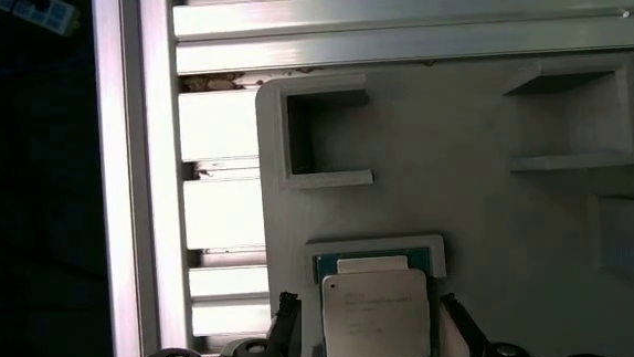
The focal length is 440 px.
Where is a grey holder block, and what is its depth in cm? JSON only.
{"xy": [574, 103], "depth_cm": 18.1}
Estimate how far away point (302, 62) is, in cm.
19.8
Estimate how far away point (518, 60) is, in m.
0.194
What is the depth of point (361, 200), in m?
0.191
